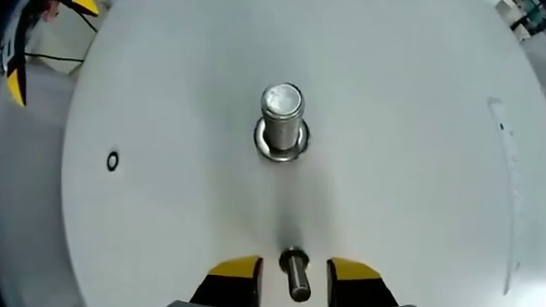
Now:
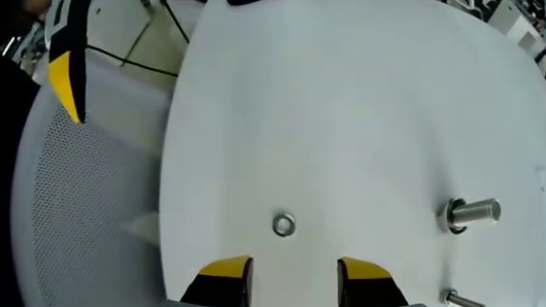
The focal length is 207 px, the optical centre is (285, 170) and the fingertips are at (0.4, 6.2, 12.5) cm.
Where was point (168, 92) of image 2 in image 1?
[77, 77]
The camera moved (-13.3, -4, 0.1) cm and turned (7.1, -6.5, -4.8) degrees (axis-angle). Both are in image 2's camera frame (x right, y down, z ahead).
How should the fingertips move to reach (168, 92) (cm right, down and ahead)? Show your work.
In image 1: (77, 77)
Lens distortion: too large to triangulate
Depth by eye ≈ 21.5 cm
Right of the camera ≈ -14.6 cm
Down from the camera ≈ -9.7 cm
From the fingertips = (right, down, depth) - fingertips = (-14.6, -9.7, 21.5) - (0.4, 6.2, 12.5) = (-15.0, -15.9, 9.0) cm
Between the fingers? no
